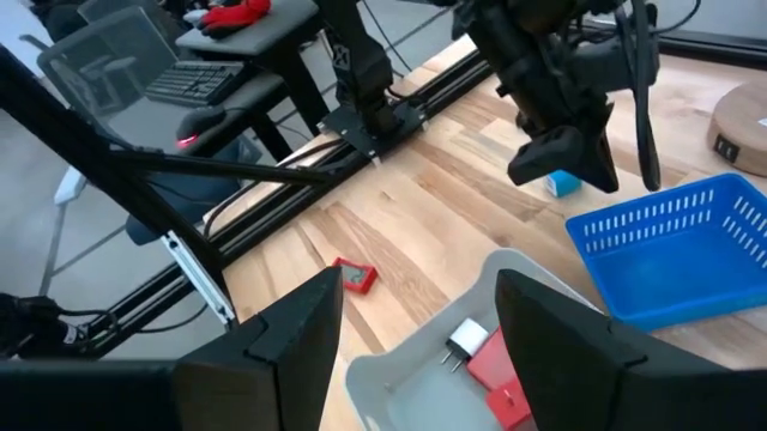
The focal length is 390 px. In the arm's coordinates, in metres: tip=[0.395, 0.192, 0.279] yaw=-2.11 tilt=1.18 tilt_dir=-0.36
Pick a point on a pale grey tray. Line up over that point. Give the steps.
Pale grey tray: at (411, 396)
Where the gripper would land: below the picture
Offset right in the picture ≈ -0.102 m
Offset up in the picture ≈ 0.080 m
Picture right, in the arm's axes = (cos(yaw), sin(yaw)) = (cos(-2.11), sin(-2.11)) = (-0.513, -0.858)
Picture up, in the arm's axes = (-sin(yaw), cos(yaw)) = (0.858, -0.513)
Move = offset right × picture right + offset up × picture up = -0.102 × (-0.513, -0.858) + 0.080 × (0.858, -0.513) = (0.121, 0.046) m
New position = tip + move = (0.395, 0.192) + (0.121, 0.046) = (0.516, 0.238) m
Distance to move = √(0.121² + 0.046²) = 0.129 m
Lined up to begin with (within 0.02 m)? 0.129 ≥ 0.02, so no
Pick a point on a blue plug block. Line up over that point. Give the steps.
Blue plug block: at (563, 183)
Where the gripper would land: below the picture
Offset right in the picture ≈ 0.106 m
Offset up in the picture ≈ 0.292 m
Picture right, in the arm's axes = (cos(yaw), sin(yaw)) = (cos(-2.11), sin(-2.11)) = (-0.513, -0.858)
Picture up, in the arm's axes = (-sin(yaw), cos(yaw)) = (0.858, -0.513)
Move = offset right × picture right + offset up × picture up = 0.106 × (-0.513, -0.858) + 0.292 × (0.858, -0.513) = (0.196, -0.241) m
New position = tip + move = (0.395, 0.192) + (0.196, -0.241) = (0.591, -0.049) m
Distance to move = √(0.196² + (-0.241)²) = 0.311 m
Lined up to begin with (within 0.02 m)? 0.311 ≥ 0.02, so no
